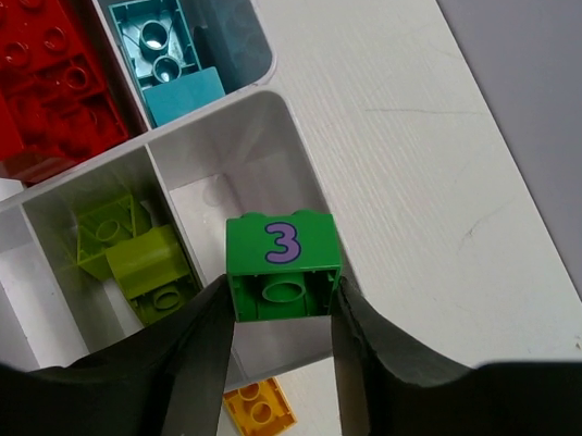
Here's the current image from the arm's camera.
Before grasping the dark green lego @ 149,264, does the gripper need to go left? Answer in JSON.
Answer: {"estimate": true}
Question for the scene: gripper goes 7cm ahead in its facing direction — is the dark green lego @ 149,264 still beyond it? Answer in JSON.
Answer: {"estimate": false}
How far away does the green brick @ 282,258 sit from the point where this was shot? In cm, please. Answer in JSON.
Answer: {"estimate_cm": 13.4}
